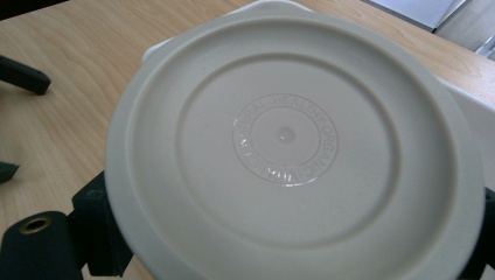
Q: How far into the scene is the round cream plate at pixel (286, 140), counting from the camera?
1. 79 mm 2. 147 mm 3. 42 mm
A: 1
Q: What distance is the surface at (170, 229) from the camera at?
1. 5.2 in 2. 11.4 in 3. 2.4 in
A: 3
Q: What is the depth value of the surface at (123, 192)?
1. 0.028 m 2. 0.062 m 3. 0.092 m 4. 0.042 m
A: 2
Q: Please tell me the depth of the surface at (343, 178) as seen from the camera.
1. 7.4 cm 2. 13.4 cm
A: 1
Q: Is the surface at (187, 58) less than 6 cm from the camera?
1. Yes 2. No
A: 2
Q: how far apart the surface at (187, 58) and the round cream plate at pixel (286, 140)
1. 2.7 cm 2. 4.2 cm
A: 2
